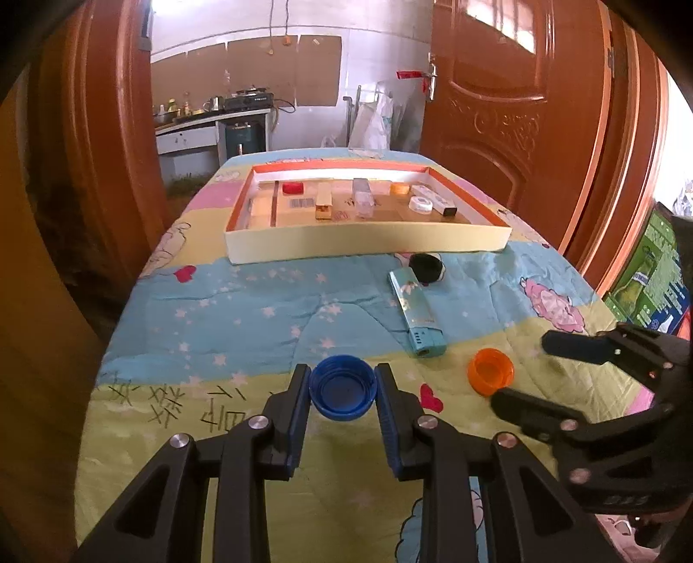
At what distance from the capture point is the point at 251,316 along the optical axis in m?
0.178

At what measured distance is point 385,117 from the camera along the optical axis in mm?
1271

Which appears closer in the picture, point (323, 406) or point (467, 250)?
point (323, 406)

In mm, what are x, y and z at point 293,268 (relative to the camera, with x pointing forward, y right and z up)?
(220, -43, 29)

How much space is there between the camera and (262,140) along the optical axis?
1.485 meters

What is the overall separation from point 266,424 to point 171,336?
0.422ft

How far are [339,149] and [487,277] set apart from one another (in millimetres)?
566

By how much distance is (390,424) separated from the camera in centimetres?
7.7

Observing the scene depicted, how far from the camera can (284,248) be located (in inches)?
8.66

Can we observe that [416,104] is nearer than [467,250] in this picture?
No

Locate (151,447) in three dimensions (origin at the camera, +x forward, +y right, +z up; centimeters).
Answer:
(10.0, -10.5, -7.8)

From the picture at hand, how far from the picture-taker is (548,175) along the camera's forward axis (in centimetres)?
47.7

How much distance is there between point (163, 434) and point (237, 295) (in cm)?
11.6

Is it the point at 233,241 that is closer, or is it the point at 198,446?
the point at 198,446

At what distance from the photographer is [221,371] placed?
0.143 meters

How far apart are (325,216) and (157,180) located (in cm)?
21.7

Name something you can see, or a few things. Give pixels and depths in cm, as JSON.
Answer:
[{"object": "long teal box", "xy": [416, 314], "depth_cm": 17.8}, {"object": "shallow cream tray", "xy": [368, 249], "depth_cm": 23.8}, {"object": "orange cap", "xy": [492, 373], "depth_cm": 14.7}, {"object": "black cap", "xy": [427, 267], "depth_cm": 22.4}, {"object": "blue bottle cap", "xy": [343, 388], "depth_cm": 10.9}]

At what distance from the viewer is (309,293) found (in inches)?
7.83
